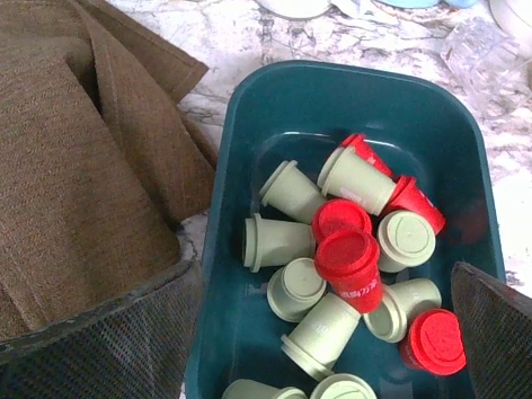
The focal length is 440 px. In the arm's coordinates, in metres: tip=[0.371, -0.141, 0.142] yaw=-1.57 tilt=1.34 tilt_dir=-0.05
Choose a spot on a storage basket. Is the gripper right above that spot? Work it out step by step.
Storage basket: pixel (309, 68)
Where the gripper would land: (284, 335)
Gap right in the picture ≈ 0.007 m
Gap up in the picture ≈ 0.164 m
Picture right, in the arm's axes = (cos(yaw), sin(yaw)) = (cos(-1.57), sin(-1.57)) = (0.001, -1.000)
Picture up, in the arm's axes = (-sin(yaw), cos(yaw)) = (1.000, 0.001)
Move = gap right · picture right + gap up · picture up = 0.007 · (0.001, -1.000) + 0.164 · (1.000, 0.001) = (0.164, -0.007) m
Target = tip + move = (0.371, -0.141) + (0.164, -0.007) = (0.535, -0.148) m
Length of the move = √(0.164² + (-0.007)²) = 0.164 m
Lined up (within 0.02 m)? 0.164 ≥ 0.02, so no
